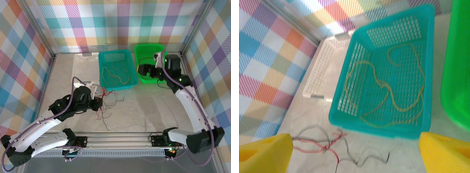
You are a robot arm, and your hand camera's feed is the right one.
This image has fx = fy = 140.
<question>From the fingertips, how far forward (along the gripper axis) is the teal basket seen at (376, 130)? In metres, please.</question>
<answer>approx. 0.163 metres</answer>
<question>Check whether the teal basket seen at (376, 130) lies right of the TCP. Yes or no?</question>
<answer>yes</answer>
